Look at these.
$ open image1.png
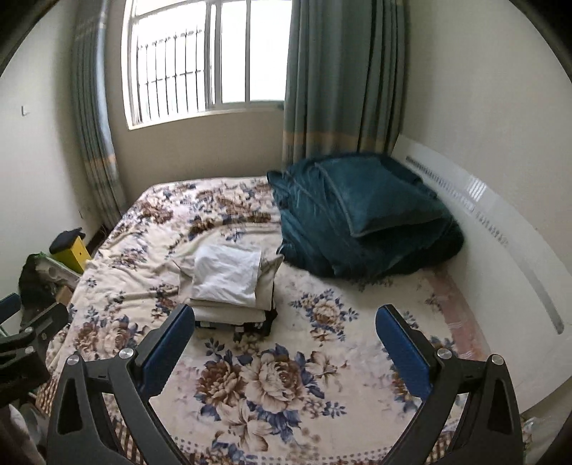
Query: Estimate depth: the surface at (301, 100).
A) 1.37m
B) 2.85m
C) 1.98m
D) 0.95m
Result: A)
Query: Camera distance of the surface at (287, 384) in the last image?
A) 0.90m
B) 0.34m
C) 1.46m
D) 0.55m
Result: D)
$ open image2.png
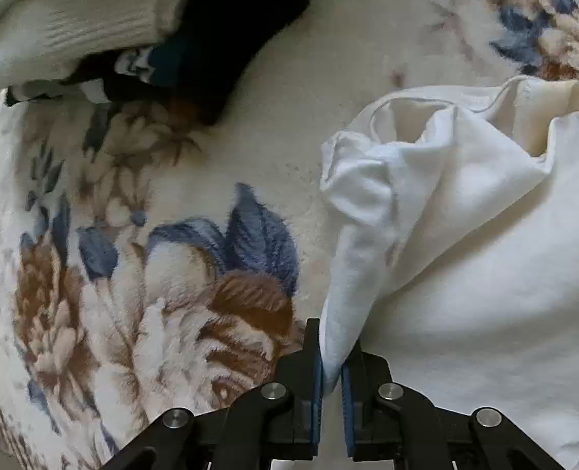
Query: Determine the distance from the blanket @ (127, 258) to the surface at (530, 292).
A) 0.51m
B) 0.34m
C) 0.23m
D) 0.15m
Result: C)
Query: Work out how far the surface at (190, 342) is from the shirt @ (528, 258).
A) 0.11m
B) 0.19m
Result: B)
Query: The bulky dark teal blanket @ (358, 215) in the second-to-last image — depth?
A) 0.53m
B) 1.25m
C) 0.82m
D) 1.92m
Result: C)
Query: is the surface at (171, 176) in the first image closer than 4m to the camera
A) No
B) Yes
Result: B)
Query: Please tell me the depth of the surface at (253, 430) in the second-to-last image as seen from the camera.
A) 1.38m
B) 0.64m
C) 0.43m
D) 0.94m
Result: C)
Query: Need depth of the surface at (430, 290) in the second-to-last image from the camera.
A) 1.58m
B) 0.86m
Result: B)
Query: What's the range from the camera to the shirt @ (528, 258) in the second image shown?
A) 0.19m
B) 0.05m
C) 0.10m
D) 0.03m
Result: C)
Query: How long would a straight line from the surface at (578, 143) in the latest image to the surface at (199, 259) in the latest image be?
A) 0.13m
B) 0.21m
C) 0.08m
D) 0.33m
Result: B)
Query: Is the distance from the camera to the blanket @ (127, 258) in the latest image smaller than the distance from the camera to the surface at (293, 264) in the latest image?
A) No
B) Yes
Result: A)
